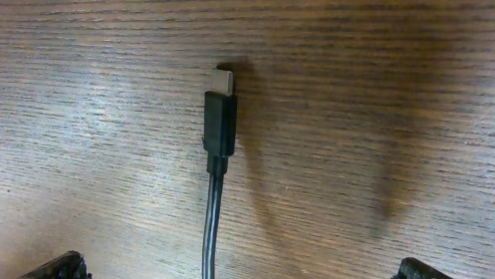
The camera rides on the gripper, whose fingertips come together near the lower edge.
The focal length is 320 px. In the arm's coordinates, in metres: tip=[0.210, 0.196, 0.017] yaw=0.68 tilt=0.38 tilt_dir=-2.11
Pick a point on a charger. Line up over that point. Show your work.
Charger: pixel (209, 243)
Spot straight below the gripper: (271, 211)
Offset right in the picture ≈ -0.017 m
Offset up in the picture ≈ -0.007 m
Picture right, in the arm's axes = (cos(yaw), sin(yaw)) = (cos(0.68), sin(0.68)) = (0.778, 0.629)
Picture up, in the arm's axes = (-sin(yaw), cos(yaw)) = (-0.629, 0.778)
Move = offset right · picture right + offset up · picture up = -0.017 · (0.778, 0.629) + (-0.007) · (-0.629, 0.778) = (-0.009, -0.016) m
Goal = tip + move = (0.210, 0.196) + (-0.009, -0.016) = (0.201, 0.180) m
Length of the move = √((-0.009)² + (-0.016)²) = 0.018 m
Lined up to begin with (within 0.02 m)? 0.018 < 0.02, so yes
